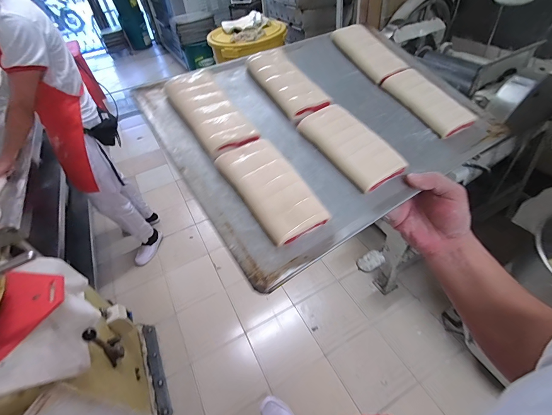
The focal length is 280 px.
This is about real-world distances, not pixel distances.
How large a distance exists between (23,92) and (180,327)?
129.5 centimetres

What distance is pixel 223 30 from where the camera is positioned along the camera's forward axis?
1.734 m

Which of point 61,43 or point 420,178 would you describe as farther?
point 61,43

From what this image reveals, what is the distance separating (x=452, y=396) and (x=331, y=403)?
20.86 inches

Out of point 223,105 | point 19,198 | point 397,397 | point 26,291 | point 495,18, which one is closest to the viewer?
point 223,105

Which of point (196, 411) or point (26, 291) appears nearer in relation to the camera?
point (26, 291)

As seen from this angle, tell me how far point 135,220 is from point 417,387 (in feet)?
5.684

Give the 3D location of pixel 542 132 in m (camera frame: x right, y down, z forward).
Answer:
(1.348, -0.376, 1.432)

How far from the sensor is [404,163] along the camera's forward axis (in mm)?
357

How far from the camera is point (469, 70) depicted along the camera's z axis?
4.204 ft

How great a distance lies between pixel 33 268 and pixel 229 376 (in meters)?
0.959

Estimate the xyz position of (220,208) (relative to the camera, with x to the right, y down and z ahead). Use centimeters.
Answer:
(-6.1, 0.1, 30.9)

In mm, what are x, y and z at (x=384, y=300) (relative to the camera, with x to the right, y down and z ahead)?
(599, 518, 1571)

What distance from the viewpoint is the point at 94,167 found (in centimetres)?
139.7

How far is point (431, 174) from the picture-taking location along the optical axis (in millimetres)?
339

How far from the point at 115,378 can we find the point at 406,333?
1335 mm

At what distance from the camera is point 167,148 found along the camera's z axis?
338mm

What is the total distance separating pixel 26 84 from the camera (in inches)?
44.91

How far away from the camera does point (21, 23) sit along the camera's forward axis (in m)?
1.040

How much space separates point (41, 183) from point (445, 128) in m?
2.152

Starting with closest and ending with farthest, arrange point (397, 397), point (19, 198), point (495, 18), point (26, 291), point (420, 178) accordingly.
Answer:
point (420, 178), point (26, 291), point (19, 198), point (397, 397), point (495, 18)

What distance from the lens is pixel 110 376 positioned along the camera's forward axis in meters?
1.040
